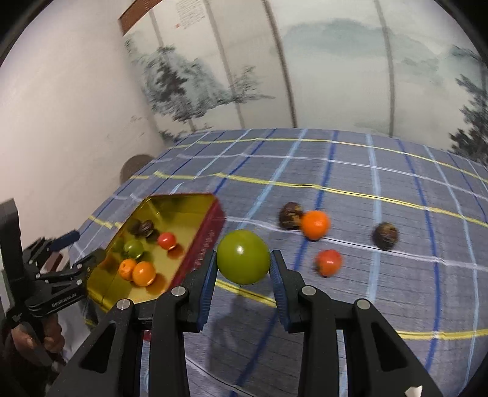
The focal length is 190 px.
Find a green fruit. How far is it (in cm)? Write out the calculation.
Pixel: (243, 255)
Edge pixels: (222, 239), (264, 276)
Size in pixels = √((264 − 222)² + (276 − 239)²) = 56 px
Physical size ≈ 3.5 cm
Distance = focal length × physical size / size in pixels = 190 × 3.5 / 56 = 11.9 cm
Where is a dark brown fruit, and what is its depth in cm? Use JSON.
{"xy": [385, 234], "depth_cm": 18.9}
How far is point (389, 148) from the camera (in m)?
0.368
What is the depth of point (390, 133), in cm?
62.0
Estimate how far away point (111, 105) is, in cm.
123.6
